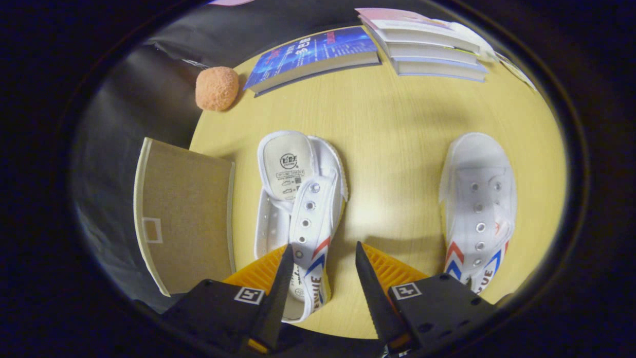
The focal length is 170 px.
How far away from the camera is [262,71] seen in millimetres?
274

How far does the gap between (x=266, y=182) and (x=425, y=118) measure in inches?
8.10

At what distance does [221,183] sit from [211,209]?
5.8 cm

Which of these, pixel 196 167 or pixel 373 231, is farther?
pixel 196 167

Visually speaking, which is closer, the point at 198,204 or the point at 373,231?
the point at 373,231

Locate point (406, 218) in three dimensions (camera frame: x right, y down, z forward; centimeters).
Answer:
(10.0, 5.1, 16.7)

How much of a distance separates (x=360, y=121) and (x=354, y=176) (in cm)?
8.3

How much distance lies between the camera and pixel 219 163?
26.9 centimetres

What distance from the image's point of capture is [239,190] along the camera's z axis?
286 mm

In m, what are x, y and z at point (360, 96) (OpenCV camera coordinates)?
(0.058, -0.135, 0.208)

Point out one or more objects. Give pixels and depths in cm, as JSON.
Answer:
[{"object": "worktop", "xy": [392, 146], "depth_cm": 18.4}]

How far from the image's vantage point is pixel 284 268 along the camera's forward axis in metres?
0.103

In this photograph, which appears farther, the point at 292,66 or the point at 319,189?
the point at 292,66

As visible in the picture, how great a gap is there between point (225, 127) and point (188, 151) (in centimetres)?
16.6

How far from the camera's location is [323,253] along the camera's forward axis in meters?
0.136

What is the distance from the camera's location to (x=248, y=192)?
274 millimetres

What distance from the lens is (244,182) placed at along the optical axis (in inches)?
11.07

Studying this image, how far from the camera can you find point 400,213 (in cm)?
17.1
